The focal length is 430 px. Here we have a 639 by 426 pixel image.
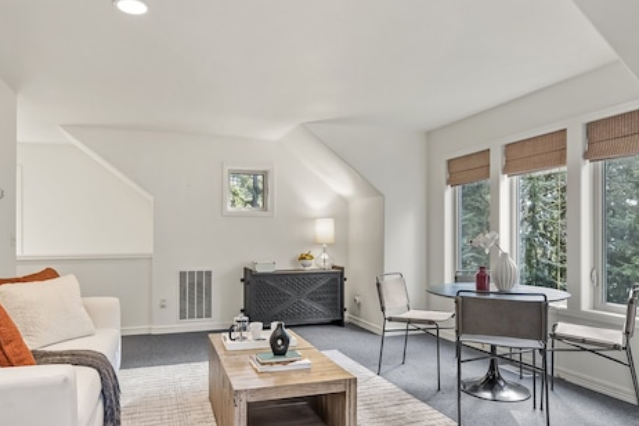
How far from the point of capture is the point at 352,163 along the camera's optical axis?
4.83 m

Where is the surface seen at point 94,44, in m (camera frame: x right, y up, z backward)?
(-1.40, 1.04, -2.70)

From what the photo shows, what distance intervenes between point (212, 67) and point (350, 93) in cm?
118

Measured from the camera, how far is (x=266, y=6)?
7.48 ft

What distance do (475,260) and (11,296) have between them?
13.3 feet

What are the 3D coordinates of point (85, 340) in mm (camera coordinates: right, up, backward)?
(-1425, -778, -2514)

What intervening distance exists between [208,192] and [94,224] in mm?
1522

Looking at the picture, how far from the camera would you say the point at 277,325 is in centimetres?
234

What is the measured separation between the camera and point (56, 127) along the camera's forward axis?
15.1 feet

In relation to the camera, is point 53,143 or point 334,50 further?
point 53,143

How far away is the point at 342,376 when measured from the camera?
200 cm

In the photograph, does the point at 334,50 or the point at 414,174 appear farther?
the point at 414,174

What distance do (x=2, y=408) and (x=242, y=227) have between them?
4163mm

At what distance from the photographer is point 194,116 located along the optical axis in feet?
14.4

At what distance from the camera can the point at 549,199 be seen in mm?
3717

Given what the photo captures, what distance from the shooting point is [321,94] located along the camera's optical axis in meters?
3.73

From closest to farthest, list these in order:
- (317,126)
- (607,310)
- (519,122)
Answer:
(607,310) < (519,122) < (317,126)

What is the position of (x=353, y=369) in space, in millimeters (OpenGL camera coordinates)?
(279, -1310, -3522)

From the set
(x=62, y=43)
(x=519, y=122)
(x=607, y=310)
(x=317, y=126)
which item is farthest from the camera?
(x=317, y=126)

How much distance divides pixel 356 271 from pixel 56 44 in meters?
4.02

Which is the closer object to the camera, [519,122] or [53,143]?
[519,122]

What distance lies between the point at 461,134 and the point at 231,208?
2798 mm

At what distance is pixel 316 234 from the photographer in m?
5.63
